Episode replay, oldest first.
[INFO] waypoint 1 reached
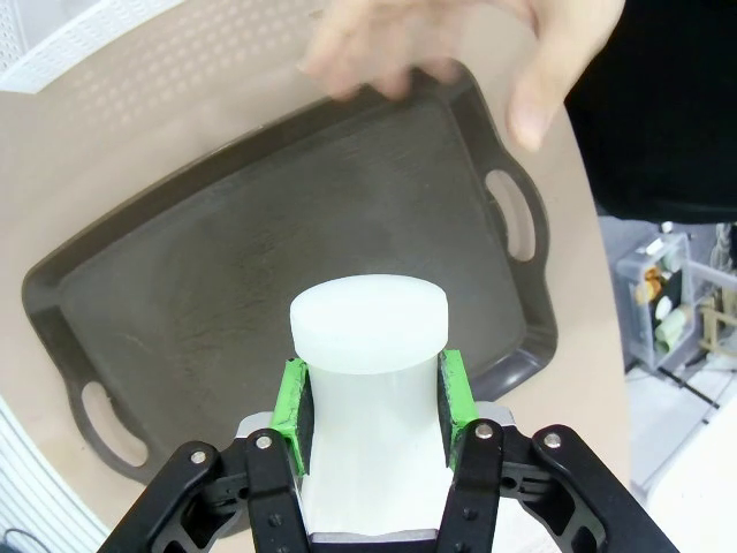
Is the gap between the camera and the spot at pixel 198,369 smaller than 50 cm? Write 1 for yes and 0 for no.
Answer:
1
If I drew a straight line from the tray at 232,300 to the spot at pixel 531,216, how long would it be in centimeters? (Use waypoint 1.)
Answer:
24.6 cm
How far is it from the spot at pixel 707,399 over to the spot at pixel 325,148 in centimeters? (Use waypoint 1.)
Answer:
180.0 cm
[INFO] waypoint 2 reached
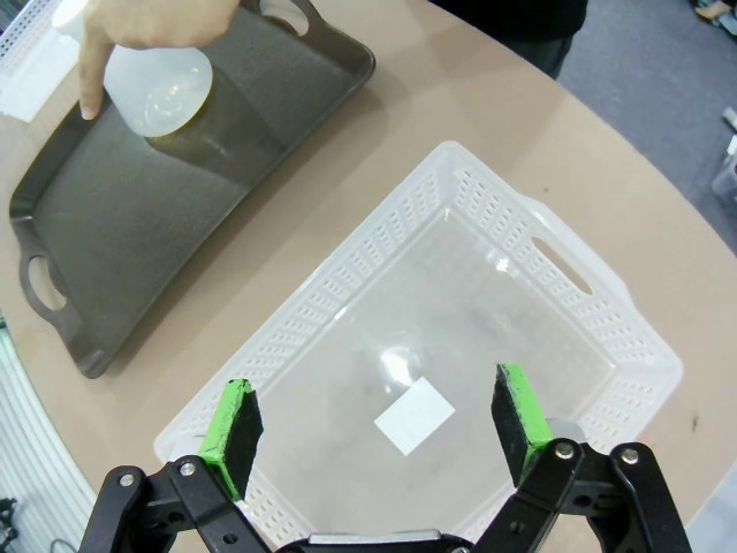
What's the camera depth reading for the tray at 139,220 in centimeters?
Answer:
35.7 cm
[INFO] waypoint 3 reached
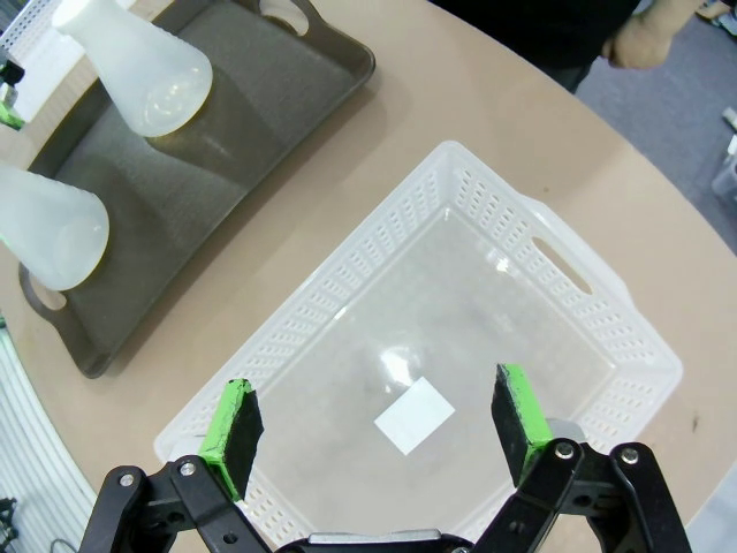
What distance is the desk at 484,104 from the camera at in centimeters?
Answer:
32.5 cm
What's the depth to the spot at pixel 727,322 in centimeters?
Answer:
26.7 cm
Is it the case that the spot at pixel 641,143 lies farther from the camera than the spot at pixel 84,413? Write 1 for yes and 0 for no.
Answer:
1
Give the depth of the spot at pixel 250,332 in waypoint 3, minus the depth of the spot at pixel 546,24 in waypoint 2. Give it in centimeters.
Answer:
-10.6 cm
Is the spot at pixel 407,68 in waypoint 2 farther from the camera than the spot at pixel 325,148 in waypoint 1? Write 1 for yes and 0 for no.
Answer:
1
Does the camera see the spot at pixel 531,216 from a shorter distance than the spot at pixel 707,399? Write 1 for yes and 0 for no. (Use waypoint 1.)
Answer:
1
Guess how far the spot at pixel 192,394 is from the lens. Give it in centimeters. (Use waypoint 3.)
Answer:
33.0 cm
